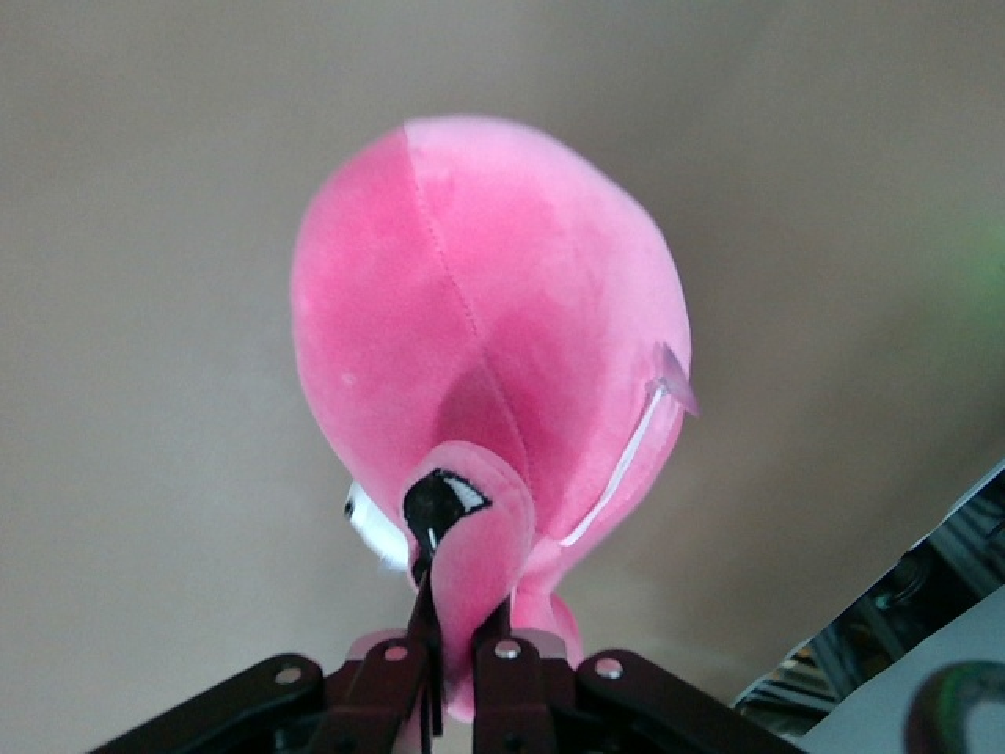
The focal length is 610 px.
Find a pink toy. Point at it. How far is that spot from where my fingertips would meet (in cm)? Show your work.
Where the fingertips would meet: pixel (466, 600), depth: about 16.4 cm
Pink toy: pixel (493, 336), depth: about 18.3 cm
Ahead = object depth - fingertip depth = 18.3 - 16.4 = 1.9 cm
Right of the fingertips: about 0.7 cm
Down from the fingertips: about -7.3 cm
Total distance = sqrt(ahead^2 + right^2 + down^2) = sqrt(1.9^2 + 0.7^2 + (-7.3)^2) = 7.6 cm
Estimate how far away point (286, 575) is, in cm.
75.0
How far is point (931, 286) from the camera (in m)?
0.594
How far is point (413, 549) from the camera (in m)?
0.156
